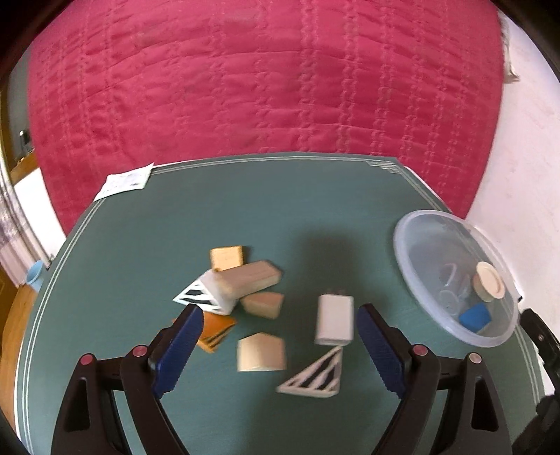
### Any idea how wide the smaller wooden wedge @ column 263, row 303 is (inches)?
Just about 1.0 in.

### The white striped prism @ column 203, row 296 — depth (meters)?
I'd estimate 0.183 m.

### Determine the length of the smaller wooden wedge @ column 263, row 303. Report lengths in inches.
It's 1.5 in long.

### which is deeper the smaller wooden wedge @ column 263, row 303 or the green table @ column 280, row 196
The green table, I'd say.

